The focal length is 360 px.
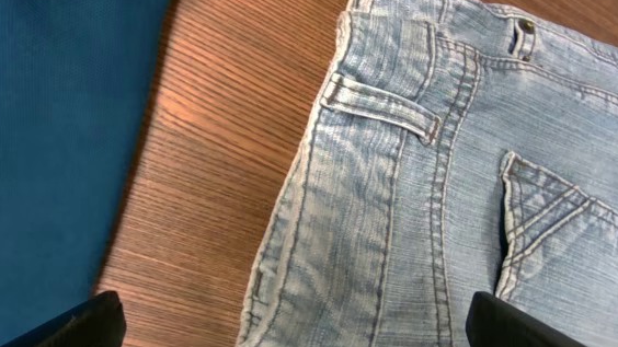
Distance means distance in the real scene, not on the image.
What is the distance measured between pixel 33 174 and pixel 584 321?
262 millimetres

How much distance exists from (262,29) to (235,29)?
0.01m

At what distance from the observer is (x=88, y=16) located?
0.13 meters

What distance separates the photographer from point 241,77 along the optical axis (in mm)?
163

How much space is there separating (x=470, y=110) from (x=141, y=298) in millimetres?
165

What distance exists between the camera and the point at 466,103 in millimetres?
157

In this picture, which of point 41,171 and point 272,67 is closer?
point 41,171

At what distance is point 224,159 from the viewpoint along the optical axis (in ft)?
0.52

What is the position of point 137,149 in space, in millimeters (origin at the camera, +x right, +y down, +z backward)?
(-73, -10, -150)

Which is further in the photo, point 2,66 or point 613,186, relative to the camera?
point 613,186

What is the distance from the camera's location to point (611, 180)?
196 millimetres

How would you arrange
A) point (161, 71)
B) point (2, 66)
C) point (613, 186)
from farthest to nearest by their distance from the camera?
point (613, 186) → point (161, 71) → point (2, 66)

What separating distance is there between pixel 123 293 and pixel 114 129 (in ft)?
0.23

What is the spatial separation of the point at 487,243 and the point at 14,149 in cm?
20.3

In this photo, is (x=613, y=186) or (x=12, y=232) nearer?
(x=12, y=232)

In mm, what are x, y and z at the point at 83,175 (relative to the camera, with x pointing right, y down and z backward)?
(-89, 1, -138)

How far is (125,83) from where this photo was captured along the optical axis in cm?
14.0

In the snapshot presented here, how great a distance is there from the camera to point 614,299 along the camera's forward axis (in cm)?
19.0

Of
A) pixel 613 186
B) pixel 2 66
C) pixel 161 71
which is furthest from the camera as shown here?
pixel 613 186

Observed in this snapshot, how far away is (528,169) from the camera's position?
0.578 ft

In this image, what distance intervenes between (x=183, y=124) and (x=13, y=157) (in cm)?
6.3

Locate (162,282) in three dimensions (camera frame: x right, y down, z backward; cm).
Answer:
(-6.4, 4.8, -15.1)

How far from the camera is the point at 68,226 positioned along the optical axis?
137 mm
